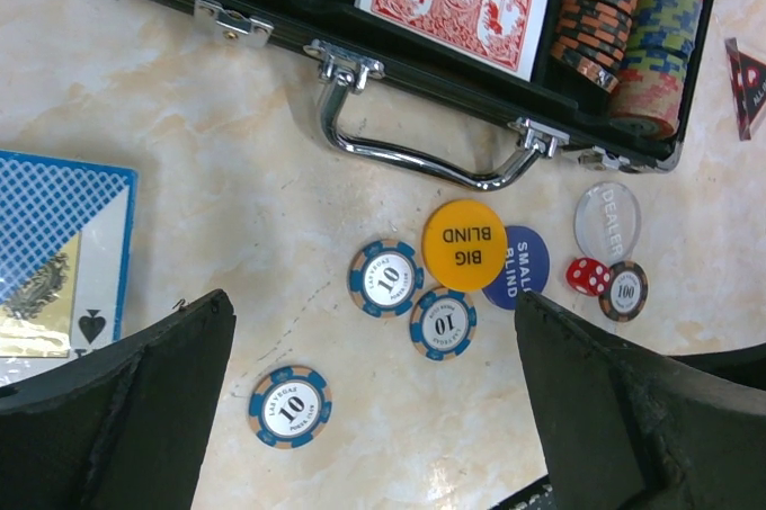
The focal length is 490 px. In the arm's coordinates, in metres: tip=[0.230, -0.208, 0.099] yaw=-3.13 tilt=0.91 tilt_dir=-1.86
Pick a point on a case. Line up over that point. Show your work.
Case: pixel (286, 8)
Going straight down, the gripper lands at: (305, 277)
Error right in the image ≈ -0.018 m
Error up in the image ≈ 0.107 m
Image right, in the arm's axes = (cos(yaw), sin(yaw)) = (cos(-3.13), sin(-3.13)) = (-1.000, -0.012)
Image up, in the arm's axes = (-sin(yaw), cos(yaw)) = (0.012, -1.000)
Move = error right × image right + error up × image up = -0.018 × (-1.000, -0.012) + 0.107 × (0.012, -1.000) = (0.019, -0.107) m
Goal = tip + move = (0.230, -0.208) + (0.019, -0.107) = (0.249, -0.315) m
Distance to move = √(0.019² + (-0.107)²) = 0.109 m
Lined up already (within 0.02 m)? 0.109 ≥ 0.02, so no
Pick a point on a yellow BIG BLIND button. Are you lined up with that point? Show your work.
Yellow BIG BLIND button: pixel (465, 236)
Going straight down, the gripper lands at: (305, 277)
Error right in the image ≈ 0.084 m
Error up in the image ≈ 0.020 m
Image right, in the arm's axes = (cos(yaw), sin(yaw)) = (cos(-3.13), sin(-3.13)) = (-1.000, -0.012)
Image up, in the arm's axes = (-sin(yaw), cos(yaw)) = (0.012, -1.000)
Move = error right × image right + error up × image up = 0.084 × (-1.000, -0.012) + 0.020 × (0.012, -1.000) = (-0.084, -0.021) m
Goal = tip + move = (0.230, -0.208) + (-0.084, -0.021) = (0.146, -0.229) m
Distance to move = √((-0.084)² + (-0.021)²) = 0.087 m
Lined up (within 0.02 m)? 0.087 ≥ 0.02, so no
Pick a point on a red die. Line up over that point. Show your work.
Red die: pixel (588, 274)
Going straight down, the gripper lands at: (305, 277)
Error right in the image ≈ 0.164 m
Error up in the image ≈ -0.001 m
Image right, in the arm's axes = (cos(yaw), sin(yaw)) = (cos(-3.13), sin(-3.13)) = (-1.000, -0.012)
Image up, in the arm's axes = (-sin(yaw), cos(yaw)) = (0.012, -1.000)
Move = error right × image right + error up × image up = 0.164 × (-1.000, -0.012) + (-0.001) × (0.012, -1.000) = (-0.164, -0.001) m
Goal = tip + move = (0.230, -0.208) + (-0.164, -0.001) = (0.066, -0.209) m
Distance to move = √((-0.164)² + (-0.001)²) = 0.164 m
Lined up already (within 0.02 m)? 0.164 ≥ 0.02, so no
